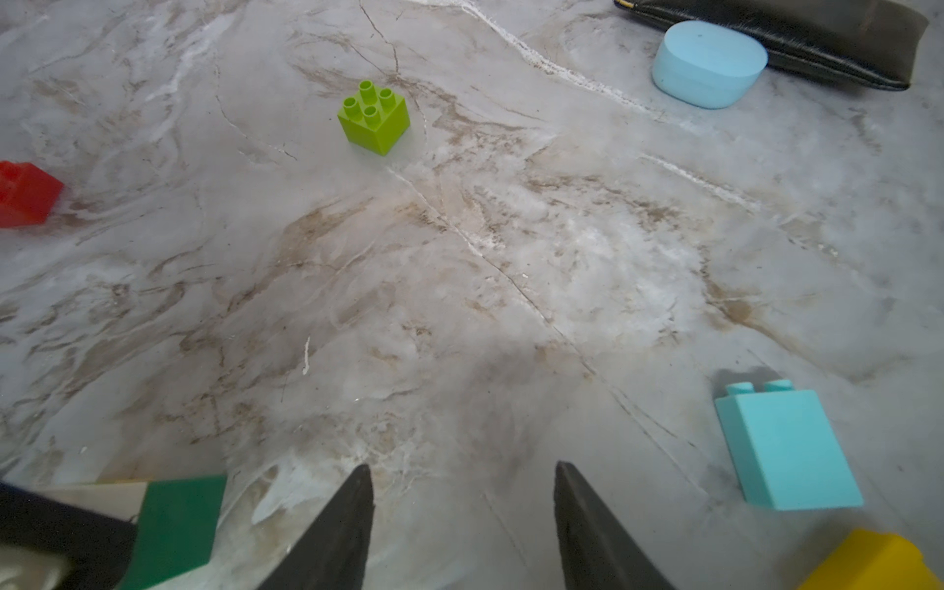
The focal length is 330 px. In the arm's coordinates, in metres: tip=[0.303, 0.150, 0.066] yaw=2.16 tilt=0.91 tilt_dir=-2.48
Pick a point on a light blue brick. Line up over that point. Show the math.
Light blue brick: pixel (794, 474)
Spot straight below the gripper: (477, 476)
Gap right in the image ≈ 0.119 m
Gap up in the image ≈ 0.002 m
Image right, in the arm's axes = (cos(yaw), sin(yaw)) = (cos(2.16), sin(2.16)) = (-0.556, 0.831)
Image up, in the arm's axes = (-sin(yaw), cos(yaw)) = (-0.831, -0.556)
Move = gap right × image right + gap up × image up = 0.119 × (-0.556, 0.831) + 0.002 × (-0.831, -0.556) = (-0.068, 0.098) m
Goal = tip + move = (0.303, 0.150) + (-0.068, 0.098) = (0.235, 0.248) m
Distance to move = √((-0.068)² + 0.098²) = 0.119 m
Lined up already (within 0.02 m)? 0.119 ≥ 0.02, so no
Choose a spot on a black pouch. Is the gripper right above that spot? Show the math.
Black pouch: pixel (831, 40)
Spot straight below the gripper: (477, 476)
Gap right in the image ≈ 0.212 m
Gap up in the image ≈ 0.216 m
Image right, in the arm's axes = (cos(yaw), sin(yaw)) = (cos(2.16), sin(2.16)) = (-0.556, 0.831)
Image up, in the arm's axes = (-sin(yaw), cos(yaw)) = (-0.831, -0.556)
Move = gap right × image right + gap up × image up = 0.212 × (-0.556, 0.831) + 0.216 × (-0.831, -0.556) = (-0.297, 0.056) m
Goal = tip + move = (0.303, 0.150) + (-0.297, 0.056) = (0.006, 0.206) m
Distance to move = √((-0.297)² + 0.056²) = 0.302 m
Lined up (within 0.02 m)? 0.302 ≥ 0.02, so no
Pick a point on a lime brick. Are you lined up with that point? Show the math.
Lime brick: pixel (371, 115)
Spot straight below the gripper: (477, 476)
Gap right in the image ≈ -0.061 m
Gap up in the image ≈ 0.179 m
Image right, in the arm's axes = (cos(yaw), sin(yaw)) = (cos(2.16), sin(2.16)) = (-0.556, 0.831)
Image up, in the arm's axes = (-sin(yaw), cos(yaw)) = (-0.831, -0.556)
Move = gap right × image right + gap up × image up = -0.061 × (-0.556, 0.831) + 0.179 × (-0.831, -0.556) = (-0.115, -0.150) m
Goal = tip + move = (0.303, 0.150) + (-0.115, -0.150) = (0.188, 0.000) m
Distance to move = √((-0.115)² + (-0.150)²) = 0.189 m
Lined up (within 0.02 m)? 0.189 ≥ 0.02, so no
